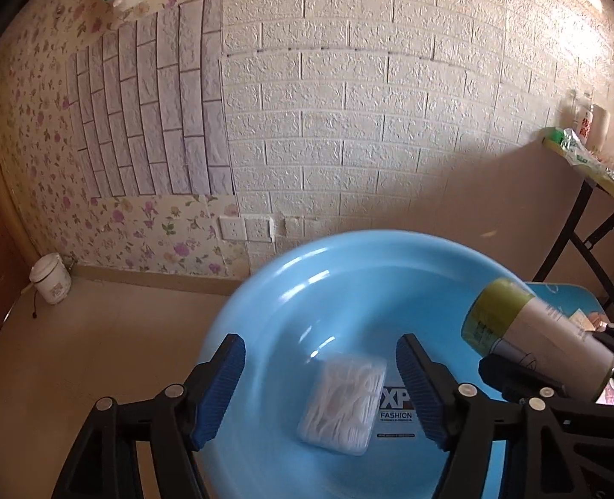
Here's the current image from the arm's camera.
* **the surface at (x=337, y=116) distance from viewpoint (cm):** 57.5
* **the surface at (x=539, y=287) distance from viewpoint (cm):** 28.7
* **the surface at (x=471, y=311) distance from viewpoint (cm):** 12.2
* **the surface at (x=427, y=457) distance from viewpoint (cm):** 14.1
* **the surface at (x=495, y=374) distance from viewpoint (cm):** 9.7
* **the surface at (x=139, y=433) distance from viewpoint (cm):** 5.6
